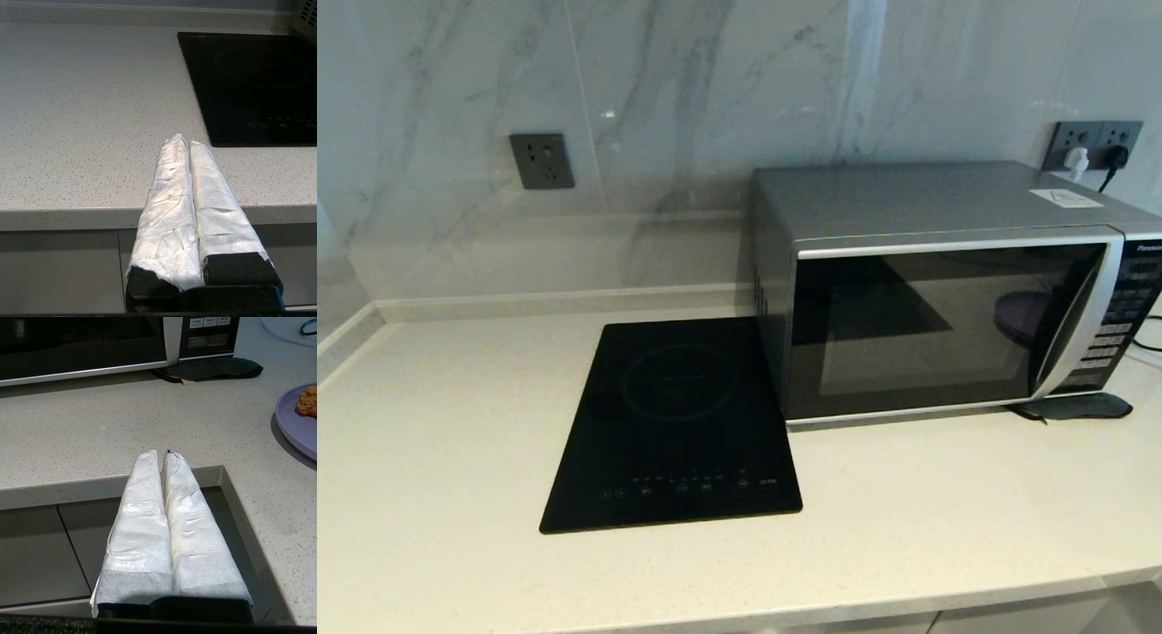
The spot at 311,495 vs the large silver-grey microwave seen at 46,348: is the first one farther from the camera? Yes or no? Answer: No
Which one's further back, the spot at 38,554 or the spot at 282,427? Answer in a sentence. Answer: The spot at 38,554 is more distant.
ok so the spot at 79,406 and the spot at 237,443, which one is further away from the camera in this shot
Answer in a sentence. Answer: The spot at 79,406 is the more distant one.
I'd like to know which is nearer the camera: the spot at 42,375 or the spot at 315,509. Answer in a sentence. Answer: The spot at 315,509 is closer to the camera.
